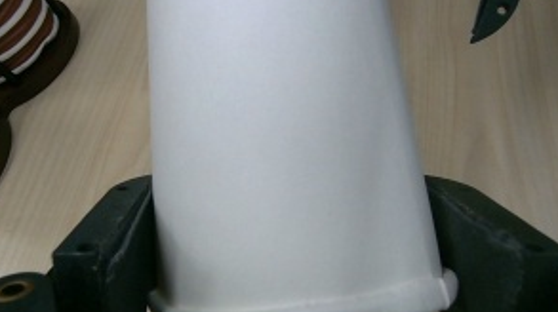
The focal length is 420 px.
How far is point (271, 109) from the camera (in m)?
0.069
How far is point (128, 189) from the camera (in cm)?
8.6
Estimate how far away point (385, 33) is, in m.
0.080
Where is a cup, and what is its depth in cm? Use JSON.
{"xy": [280, 136], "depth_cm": 6.8}
